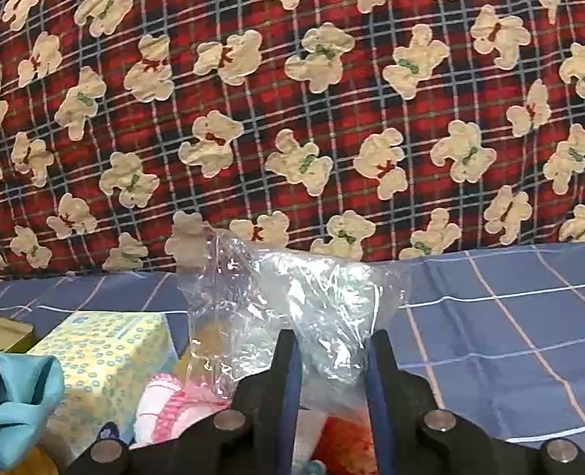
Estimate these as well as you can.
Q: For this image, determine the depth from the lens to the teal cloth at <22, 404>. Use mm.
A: Approx. 126 millimetres.
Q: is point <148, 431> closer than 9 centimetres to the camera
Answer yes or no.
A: No.
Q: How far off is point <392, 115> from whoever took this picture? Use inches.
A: Approx. 16.4 inches.
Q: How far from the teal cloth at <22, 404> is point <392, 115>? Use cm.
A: Approx. 41.4 centimetres.
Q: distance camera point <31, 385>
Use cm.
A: Approx. 13.6 centimetres.
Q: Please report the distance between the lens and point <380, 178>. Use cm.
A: Approx. 44.2 centimetres.
